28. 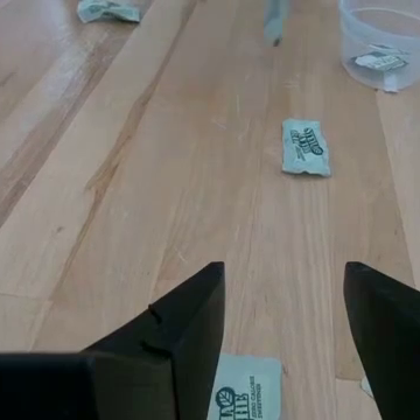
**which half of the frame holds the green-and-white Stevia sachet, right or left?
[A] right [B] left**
[A] right

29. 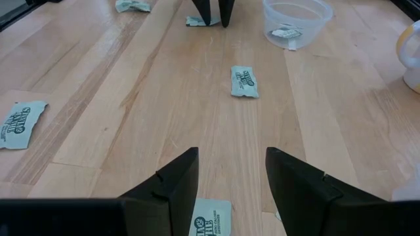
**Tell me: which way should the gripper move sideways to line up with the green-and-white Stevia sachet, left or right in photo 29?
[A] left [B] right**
[A] left

